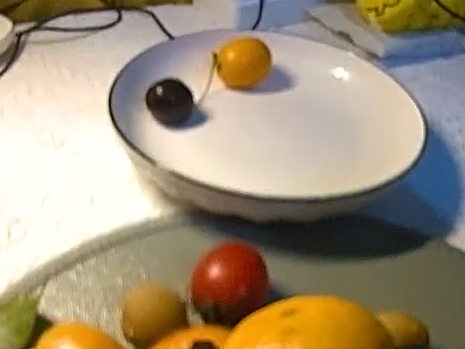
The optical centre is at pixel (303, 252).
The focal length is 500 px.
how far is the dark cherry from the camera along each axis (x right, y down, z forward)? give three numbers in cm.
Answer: (-7.3, -7.2, 25.9)
